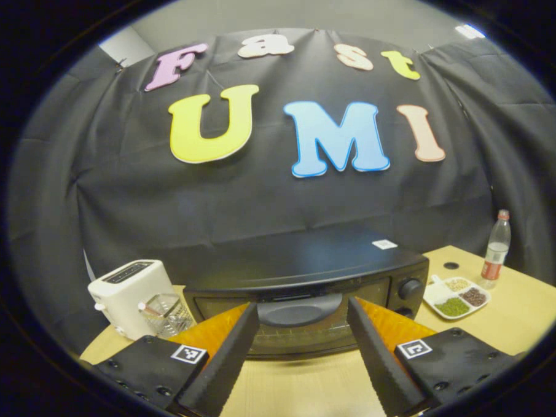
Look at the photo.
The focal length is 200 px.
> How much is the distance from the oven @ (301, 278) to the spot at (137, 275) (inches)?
15.3in
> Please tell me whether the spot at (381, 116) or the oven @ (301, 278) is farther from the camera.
the spot at (381, 116)
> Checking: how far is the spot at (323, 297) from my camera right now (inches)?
8.7in
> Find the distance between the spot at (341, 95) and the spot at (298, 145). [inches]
12.9in
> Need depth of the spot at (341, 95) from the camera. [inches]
25.2in
